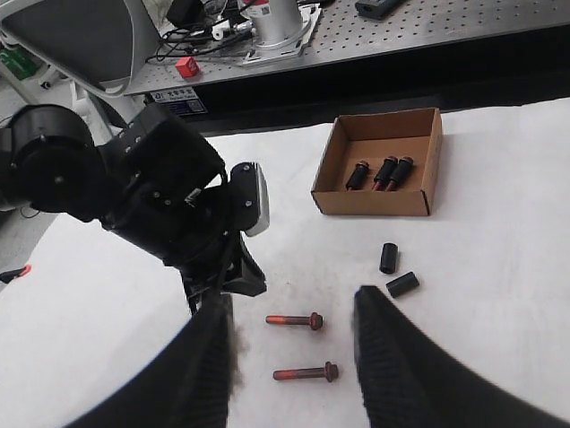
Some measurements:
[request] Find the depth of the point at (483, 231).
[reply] 20.2 inches
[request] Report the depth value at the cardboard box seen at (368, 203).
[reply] 22.1 inches
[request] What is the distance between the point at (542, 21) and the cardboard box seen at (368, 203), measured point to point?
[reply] 14.3 inches
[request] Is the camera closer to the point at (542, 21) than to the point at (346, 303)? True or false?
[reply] false
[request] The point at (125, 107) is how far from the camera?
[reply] 57.0 inches
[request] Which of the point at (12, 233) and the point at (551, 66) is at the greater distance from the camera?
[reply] the point at (12, 233)
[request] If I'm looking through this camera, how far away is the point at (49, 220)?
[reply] 86.2 inches
